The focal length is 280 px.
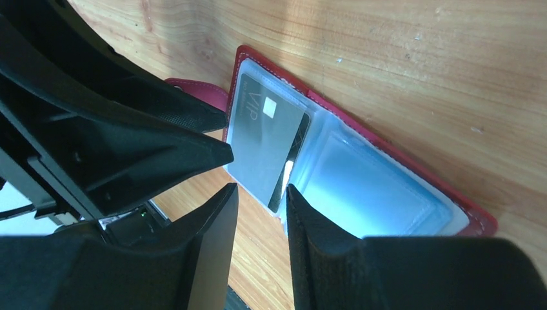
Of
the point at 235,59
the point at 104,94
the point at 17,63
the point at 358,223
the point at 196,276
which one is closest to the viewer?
the point at 196,276

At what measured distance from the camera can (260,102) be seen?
16.6 centimetres

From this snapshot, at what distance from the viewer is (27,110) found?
4.42 inches

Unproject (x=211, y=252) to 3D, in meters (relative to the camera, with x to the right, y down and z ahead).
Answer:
(-0.018, 0.030, 0.085)

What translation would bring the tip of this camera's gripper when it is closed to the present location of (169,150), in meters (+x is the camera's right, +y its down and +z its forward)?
(-0.050, -0.021, 0.004)

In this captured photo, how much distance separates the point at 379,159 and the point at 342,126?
2.4 centimetres

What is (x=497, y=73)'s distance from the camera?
0.093m

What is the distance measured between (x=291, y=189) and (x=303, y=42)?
0.247ft

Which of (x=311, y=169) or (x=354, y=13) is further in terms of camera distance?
(x=311, y=169)

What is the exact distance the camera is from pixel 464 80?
100mm

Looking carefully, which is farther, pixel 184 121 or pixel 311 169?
pixel 184 121

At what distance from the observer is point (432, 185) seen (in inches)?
4.55

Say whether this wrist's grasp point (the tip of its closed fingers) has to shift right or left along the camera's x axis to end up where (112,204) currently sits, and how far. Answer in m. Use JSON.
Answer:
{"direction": "left", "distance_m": 0.083}

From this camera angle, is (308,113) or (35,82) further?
(308,113)

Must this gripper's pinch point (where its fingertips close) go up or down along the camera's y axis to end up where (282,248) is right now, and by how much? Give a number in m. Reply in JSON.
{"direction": "down", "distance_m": 0.058}

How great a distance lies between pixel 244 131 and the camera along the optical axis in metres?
0.188

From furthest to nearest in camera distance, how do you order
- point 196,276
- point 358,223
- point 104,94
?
point 104,94, point 358,223, point 196,276

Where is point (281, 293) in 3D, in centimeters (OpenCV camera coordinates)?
(1.0, 12.9, 25.4)

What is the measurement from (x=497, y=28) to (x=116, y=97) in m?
0.184

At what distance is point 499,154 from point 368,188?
0.051 metres

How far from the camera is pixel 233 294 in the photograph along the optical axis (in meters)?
0.336

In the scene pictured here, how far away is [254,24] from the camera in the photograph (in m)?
0.161

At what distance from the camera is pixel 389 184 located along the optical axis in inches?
4.87

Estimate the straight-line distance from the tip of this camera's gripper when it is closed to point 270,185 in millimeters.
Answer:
41

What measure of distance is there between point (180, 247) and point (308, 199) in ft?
0.358

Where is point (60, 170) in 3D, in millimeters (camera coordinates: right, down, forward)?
(-97, 8, 126)

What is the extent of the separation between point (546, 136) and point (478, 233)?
1.74 inches
